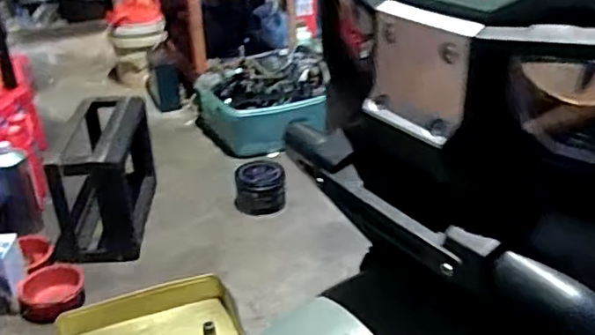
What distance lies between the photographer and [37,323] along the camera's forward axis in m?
1.14

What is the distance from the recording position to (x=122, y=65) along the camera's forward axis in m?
2.26

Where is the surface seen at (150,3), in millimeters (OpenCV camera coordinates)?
(-620, -687, 2395)

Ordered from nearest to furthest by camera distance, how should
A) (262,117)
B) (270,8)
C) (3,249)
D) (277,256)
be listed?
(3,249) < (277,256) < (262,117) < (270,8)

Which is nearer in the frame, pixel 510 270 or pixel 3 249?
pixel 510 270

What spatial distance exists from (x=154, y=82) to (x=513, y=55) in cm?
201.3

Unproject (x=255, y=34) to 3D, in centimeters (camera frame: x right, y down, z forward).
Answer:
(-16.5, -52.1, 224.0)

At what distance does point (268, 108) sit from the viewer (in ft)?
5.43

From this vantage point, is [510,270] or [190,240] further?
[190,240]

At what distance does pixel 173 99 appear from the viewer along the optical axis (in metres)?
2.18

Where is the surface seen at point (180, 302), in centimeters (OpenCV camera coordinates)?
(-23.4, 27.1, 114.2)

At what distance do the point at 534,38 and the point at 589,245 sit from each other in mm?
147

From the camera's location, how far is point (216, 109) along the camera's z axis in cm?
170.1

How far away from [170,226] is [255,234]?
8.95 inches

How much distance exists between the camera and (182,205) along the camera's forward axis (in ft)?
4.94

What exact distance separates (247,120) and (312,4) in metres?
0.99

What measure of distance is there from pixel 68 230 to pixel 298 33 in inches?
45.14

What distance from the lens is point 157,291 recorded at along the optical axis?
112.7 centimetres

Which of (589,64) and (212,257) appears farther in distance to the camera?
(212,257)

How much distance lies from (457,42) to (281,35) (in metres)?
1.91

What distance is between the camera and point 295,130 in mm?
537

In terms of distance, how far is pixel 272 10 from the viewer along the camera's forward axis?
2399mm

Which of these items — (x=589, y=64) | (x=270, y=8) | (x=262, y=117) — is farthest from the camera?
(x=270, y=8)
